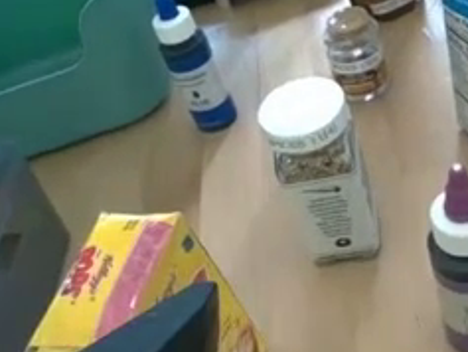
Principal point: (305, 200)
(1) What is the 3D position of the white-capped jar relative to the camera, given as x, y, z in centimeters with axes x right, y down, z forward?
Solution: (0.6, -1.8, 32.6)
